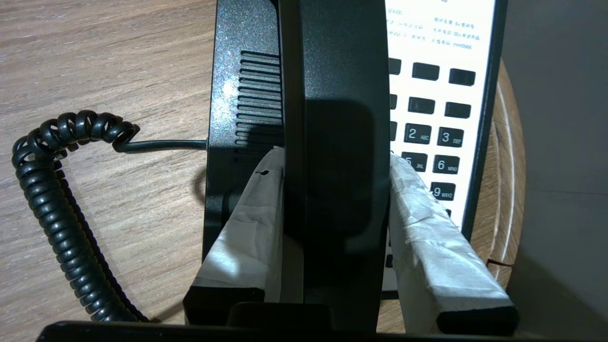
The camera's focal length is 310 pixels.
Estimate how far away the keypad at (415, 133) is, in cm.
16.1
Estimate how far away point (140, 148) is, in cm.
17.7
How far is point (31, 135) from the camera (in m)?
0.155
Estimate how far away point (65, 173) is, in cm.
17.1
